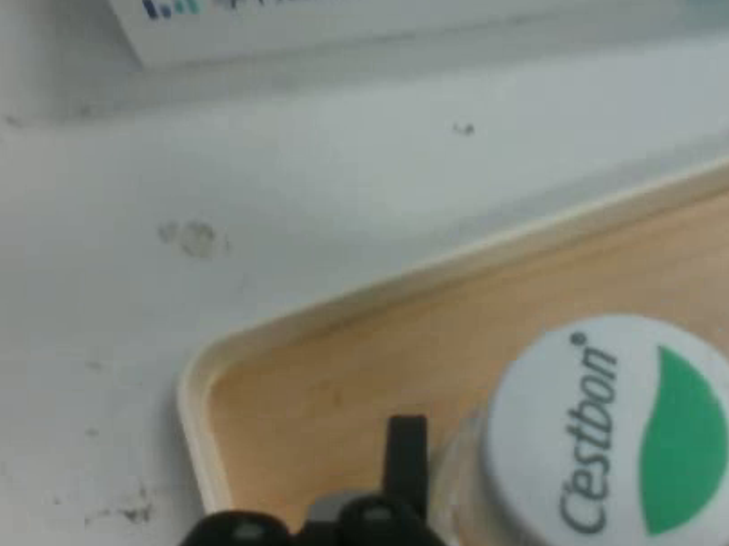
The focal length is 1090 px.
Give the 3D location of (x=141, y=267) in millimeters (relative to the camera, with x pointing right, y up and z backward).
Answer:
(-78, 2, -381)

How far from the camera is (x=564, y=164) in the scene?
0.383m

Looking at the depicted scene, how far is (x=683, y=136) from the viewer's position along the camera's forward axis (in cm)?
38.3

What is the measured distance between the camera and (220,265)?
1.245 feet

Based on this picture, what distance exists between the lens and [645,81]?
0.391m

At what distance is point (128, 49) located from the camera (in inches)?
16.06

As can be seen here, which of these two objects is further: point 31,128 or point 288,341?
point 31,128

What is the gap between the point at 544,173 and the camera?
38.3 centimetres

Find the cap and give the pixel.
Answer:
(625, 449)

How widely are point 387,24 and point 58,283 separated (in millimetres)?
149

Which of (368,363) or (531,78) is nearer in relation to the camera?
(368,363)

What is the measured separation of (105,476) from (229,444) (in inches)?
1.66

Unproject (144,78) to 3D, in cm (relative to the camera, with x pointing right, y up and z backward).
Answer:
(-8.1, 7.2, -40.4)

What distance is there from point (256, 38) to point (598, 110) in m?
0.125

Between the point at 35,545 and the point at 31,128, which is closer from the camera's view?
the point at 35,545

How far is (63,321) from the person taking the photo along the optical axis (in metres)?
0.377

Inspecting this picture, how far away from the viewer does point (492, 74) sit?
0.396 metres

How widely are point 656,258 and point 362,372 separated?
0.106 metres
